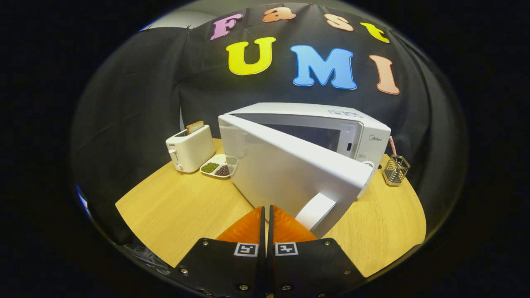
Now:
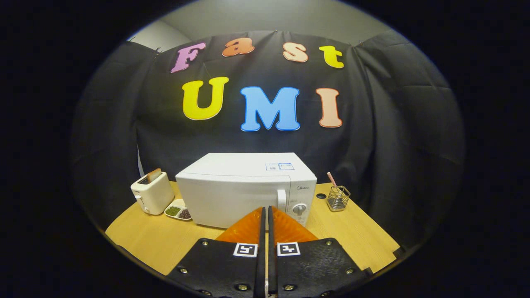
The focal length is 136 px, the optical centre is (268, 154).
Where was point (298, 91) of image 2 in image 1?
[351, 54]
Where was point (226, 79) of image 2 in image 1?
[273, 39]
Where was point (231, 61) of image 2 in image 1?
[274, 25]
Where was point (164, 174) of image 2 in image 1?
[206, 126]
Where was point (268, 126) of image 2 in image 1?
[323, 82]
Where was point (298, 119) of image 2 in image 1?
[355, 79]
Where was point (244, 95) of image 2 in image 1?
[295, 52]
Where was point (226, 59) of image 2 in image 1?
[268, 24]
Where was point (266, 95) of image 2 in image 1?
[318, 53]
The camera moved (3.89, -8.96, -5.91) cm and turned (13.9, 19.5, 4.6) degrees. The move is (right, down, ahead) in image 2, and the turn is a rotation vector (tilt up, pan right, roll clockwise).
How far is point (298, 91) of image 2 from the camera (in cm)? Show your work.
In image 1: (351, 54)
Lens distortion: too large to triangulate
Depth ≈ 71.4 cm
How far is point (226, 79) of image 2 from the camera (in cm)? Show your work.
In image 1: (273, 39)
Lens distortion: too large to triangulate
Depth ≈ 69.0 cm
